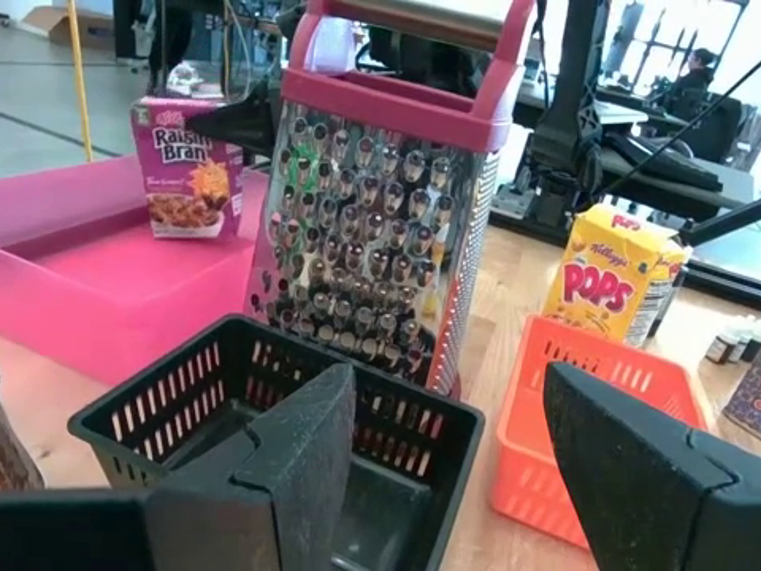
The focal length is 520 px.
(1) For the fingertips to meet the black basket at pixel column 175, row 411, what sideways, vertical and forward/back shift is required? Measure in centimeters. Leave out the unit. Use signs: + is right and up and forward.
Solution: [-12.4, -9.1, 12.6]
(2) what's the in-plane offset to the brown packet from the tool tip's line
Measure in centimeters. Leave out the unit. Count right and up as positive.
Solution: [-9.7, -2.2]
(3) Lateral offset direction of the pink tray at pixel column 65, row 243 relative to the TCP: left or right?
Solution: left
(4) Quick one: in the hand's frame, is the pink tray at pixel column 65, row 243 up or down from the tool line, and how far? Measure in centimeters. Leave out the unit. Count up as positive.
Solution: -5.0
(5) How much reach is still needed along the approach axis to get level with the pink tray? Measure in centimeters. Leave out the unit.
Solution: 30.8
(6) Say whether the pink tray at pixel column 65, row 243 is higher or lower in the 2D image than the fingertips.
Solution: higher
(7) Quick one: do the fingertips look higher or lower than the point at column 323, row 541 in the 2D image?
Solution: higher
